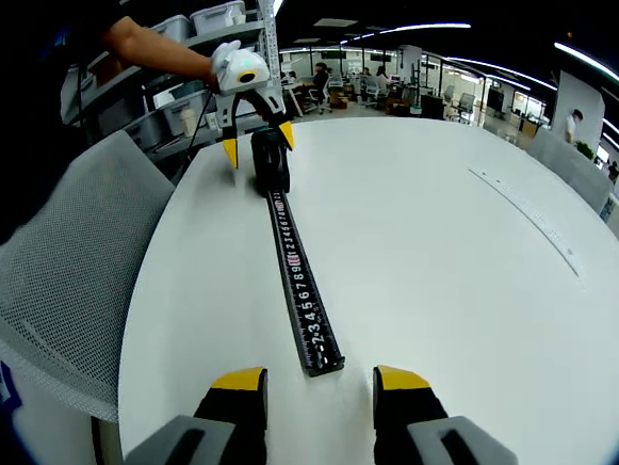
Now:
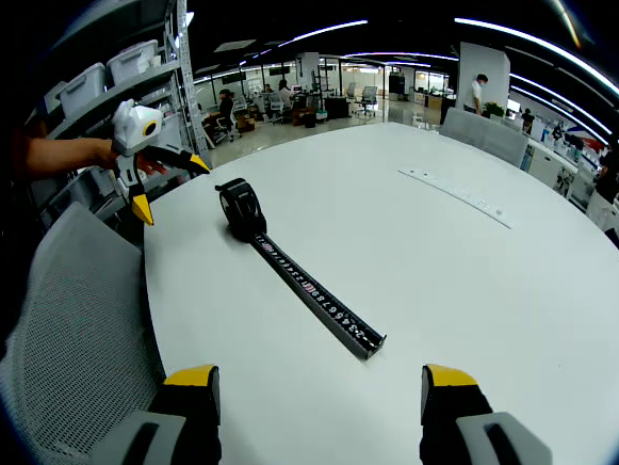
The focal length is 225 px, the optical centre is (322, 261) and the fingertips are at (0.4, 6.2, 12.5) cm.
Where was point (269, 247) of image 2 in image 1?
[279, 206]
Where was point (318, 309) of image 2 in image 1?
[288, 289]
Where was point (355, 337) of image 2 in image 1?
[309, 342]
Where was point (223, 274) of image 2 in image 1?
[224, 223]
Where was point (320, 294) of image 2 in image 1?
[300, 272]
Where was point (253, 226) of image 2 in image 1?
[274, 181]
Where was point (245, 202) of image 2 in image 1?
[268, 150]
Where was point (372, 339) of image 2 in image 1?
[328, 354]
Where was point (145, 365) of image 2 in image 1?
[125, 284]
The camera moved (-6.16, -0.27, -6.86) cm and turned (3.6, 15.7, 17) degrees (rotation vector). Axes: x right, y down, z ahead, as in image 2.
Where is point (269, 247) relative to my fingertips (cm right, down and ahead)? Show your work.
In image 1: (279, 206)
Lens distortion: small
With the camera's turn undone = (279, 206) rotated by (-3.6, -15.7, -17) degrees = (197, 242)
Disparity in x = 197 - 269 = -72 px
Pixels from centre = 197 - 322 = -125 px
Depth = (focal length · move right - pixels from centre · move ahead) / disparity = (225 · (-6.16) - (-125) · (-6.86)) / (-72) = (-1386 - 857.5) / (-72) = -2243.5 / (-72) = 31.2 cm
Right of the camera ≈ -7.6 cm
Down from the camera ≈ -1.9 cm
Offset = (right, down, depth) - fingertips = (-7.6, -1.9, 31.2) - (0.4, 6.2, 12.5) = (-8.0, -8.1, 18.7) cm
Is that point where the fingertips would close? no
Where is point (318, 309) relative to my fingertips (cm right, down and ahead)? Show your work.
In image 1: (288, 289)
Lens distortion: small
With the camera's turn undone = (288, 289) rotated by (-3.6, -15.7, -17) degrees = (234, 325)
Disparity in x = 234 - 318 = -84 px
Pixels from centre = 234 - 322 = -88 px
Depth = (focal length · move right - pixels from centre · move ahead) / disparity = (225 · (-6.16) - (-88) · (-6.86)) / (-84) = (-1386 - 603.68) / (-84) = -1989.68 / (-84) = 23.7 cm
Right of the camera = (x - centre x) · depth / focal length = (318 - 322) · 23.7 / 225 = -0.4 cm
Down from the camera = (y - centre y) · depth / focal length = (309 - 261) · 23.7 / 225 = 5.1 cm
Offset = (right, down, depth) - fingertips = (-0.4, 5.1, 23.7) - (0.4, 6.2, 12.5) = (-0.8, -1.1, 11.2) cm
Is that point where the fingertips would close? no
